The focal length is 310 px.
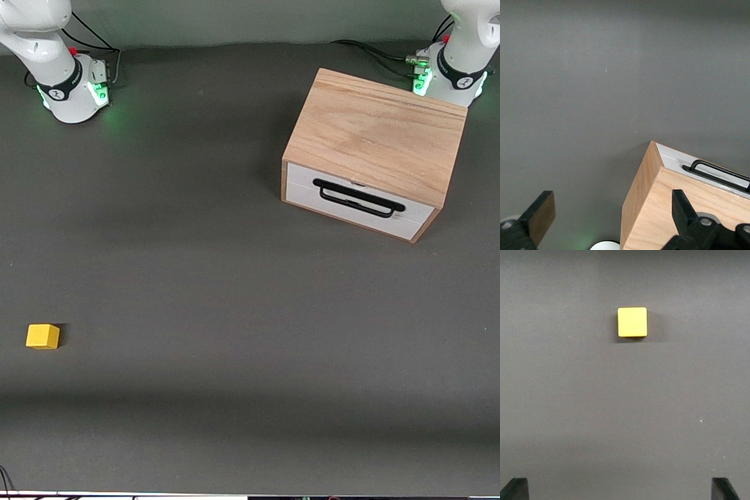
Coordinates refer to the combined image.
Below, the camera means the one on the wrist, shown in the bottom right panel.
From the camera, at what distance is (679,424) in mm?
604

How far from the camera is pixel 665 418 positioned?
60.5 centimetres

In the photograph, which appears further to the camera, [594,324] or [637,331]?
[594,324]

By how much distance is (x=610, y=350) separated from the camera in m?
0.602

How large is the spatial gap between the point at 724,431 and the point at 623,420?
19.7 cm

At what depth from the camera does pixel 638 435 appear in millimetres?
612

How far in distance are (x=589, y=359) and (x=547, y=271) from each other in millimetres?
186

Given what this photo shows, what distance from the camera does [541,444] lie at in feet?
2.057

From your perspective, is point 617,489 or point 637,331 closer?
point 637,331

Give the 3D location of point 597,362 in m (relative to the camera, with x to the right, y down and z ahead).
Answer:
(-0.053, -0.024, 0.606)

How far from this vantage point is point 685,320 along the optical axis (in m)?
0.588

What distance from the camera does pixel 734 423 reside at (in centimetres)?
59.6

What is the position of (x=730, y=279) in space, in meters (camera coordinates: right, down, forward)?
(0.196, -0.178, 0.576)

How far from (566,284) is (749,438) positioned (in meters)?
0.460

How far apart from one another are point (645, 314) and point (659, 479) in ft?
1.061

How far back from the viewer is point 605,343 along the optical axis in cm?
60.2

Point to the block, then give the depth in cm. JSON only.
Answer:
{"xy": [633, 321], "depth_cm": 54.5}
